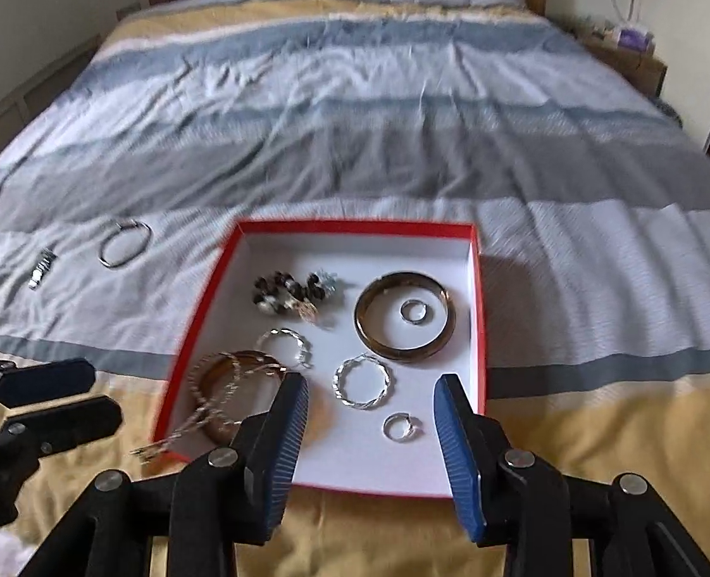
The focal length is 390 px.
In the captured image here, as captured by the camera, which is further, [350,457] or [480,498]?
[350,457]

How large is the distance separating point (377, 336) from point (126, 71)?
120.6cm

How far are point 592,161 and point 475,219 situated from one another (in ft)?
0.67

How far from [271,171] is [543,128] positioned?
36.4 centimetres

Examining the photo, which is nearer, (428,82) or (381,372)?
(381,372)

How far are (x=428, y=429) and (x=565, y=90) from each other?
2.040ft

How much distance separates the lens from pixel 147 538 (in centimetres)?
6.0

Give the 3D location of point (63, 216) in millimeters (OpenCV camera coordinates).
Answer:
(-424, -102, 443)

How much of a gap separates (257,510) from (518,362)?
236mm

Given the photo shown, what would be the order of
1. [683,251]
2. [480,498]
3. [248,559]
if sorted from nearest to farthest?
[480,498]
[248,559]
[683,251]

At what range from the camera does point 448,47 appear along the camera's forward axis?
0.72 metres

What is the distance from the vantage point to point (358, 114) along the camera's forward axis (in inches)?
20.22

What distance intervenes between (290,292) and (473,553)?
0.760 ft

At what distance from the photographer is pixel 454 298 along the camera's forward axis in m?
0.30

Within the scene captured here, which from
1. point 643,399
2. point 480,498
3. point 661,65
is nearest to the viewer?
point 480,498

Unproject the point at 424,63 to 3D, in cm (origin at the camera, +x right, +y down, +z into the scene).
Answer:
(13.1, -43.2, 65.1)

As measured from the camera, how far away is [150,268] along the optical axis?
358mm

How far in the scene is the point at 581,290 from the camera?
28.6cm

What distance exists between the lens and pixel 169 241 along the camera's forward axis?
0.38 m

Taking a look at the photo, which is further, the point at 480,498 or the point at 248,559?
the point at 248,559

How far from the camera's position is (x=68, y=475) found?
0.723ft

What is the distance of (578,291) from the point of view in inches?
11.28

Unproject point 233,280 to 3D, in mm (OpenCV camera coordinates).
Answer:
(-104, -6, 323)
